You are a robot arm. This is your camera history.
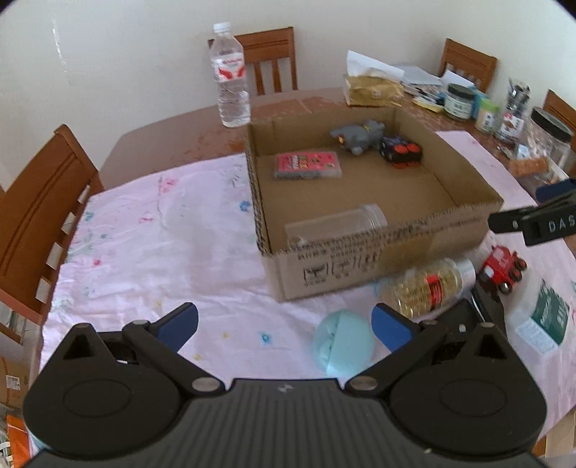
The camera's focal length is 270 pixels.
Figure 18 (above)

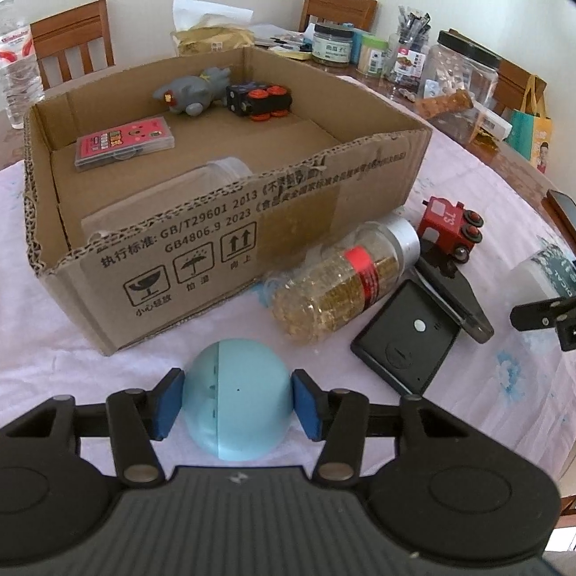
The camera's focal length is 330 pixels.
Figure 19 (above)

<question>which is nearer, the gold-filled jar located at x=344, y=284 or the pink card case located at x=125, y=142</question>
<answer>The gold-filled jar sits closer.</answer>
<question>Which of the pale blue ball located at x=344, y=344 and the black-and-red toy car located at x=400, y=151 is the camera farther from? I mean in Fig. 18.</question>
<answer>My answer is the black-and-red toy car.</answer>
